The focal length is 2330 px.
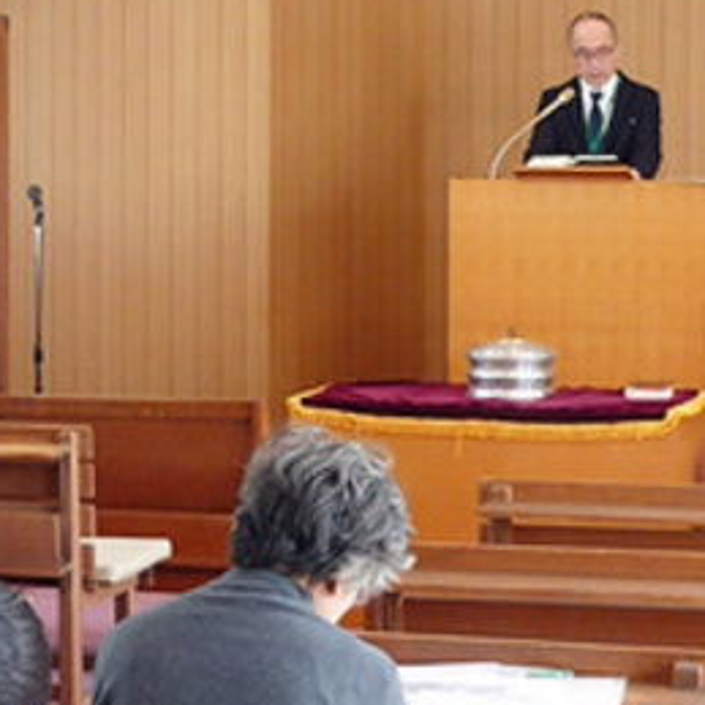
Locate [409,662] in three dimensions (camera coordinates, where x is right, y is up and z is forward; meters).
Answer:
(0.08, -0.45, 3.44)

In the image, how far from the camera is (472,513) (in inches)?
279

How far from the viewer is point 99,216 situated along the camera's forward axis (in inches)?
389

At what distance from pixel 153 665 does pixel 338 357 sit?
728 cm

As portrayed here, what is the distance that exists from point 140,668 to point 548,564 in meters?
1.36

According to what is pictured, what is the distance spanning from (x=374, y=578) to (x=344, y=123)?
23.0ft

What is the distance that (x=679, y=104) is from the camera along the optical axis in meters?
10.2

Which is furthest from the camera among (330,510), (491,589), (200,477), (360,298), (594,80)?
(360,298)

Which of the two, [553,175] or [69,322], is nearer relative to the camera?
[553,175]

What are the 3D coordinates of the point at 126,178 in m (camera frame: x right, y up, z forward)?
(-0.96, 0.74, 9.83)

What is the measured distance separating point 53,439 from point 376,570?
250cm

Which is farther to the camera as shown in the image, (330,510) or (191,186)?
(191,186)

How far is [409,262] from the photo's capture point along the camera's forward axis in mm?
10436

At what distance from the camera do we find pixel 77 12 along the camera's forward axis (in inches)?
388

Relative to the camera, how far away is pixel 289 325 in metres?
9.84

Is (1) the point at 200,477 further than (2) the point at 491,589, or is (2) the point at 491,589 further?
(1) the point at 200,477

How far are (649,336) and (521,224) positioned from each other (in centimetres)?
56

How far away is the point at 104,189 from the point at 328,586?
691 cm

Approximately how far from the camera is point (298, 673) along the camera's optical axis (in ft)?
9.25

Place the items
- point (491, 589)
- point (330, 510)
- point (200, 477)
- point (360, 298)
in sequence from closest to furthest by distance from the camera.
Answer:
1. point (330, 510)
2. point (491, 589)
3. point (200, 477)
4. point (360, 298)

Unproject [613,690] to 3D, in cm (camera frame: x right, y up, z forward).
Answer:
(34, -44, 304)

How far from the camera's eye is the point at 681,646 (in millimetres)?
3777
